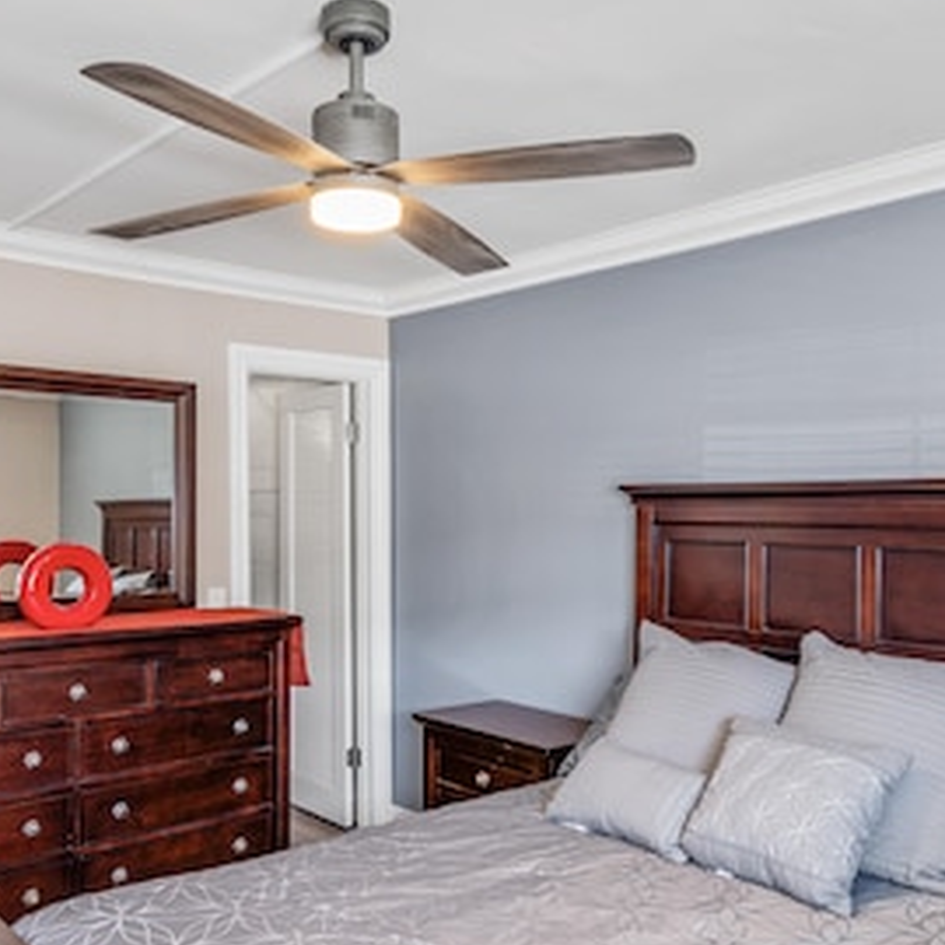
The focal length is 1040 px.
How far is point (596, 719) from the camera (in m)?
3.20
